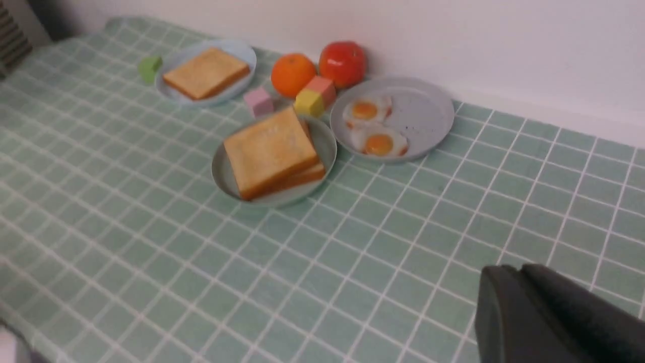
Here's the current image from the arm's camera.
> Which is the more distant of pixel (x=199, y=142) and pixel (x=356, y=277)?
pixel (x=199, y=142)
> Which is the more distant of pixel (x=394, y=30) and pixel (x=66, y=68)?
pixel (x=66, y=68)
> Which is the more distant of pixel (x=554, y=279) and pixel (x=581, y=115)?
pixel (x=581, y=115)
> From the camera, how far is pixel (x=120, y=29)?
about 1039 mm
